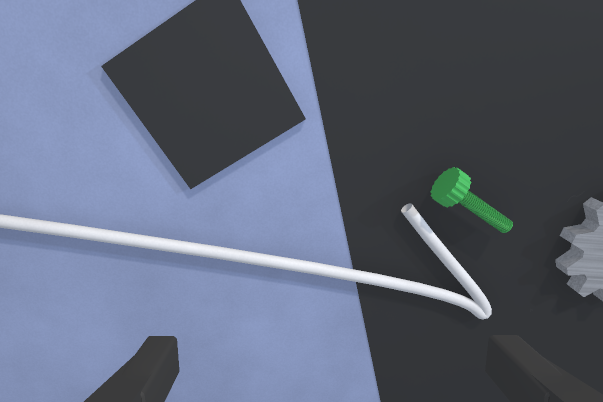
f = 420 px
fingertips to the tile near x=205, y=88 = Left 0.041 meters; up 0.074 meters; forward 0.048 meters
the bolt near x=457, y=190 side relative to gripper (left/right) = Right
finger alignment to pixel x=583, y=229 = Right 0.111 meters; up 0.021 meters
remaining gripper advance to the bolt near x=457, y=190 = 0.052 meters
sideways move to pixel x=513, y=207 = Right 0.081 meters
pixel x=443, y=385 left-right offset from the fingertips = Right 0.067 meters
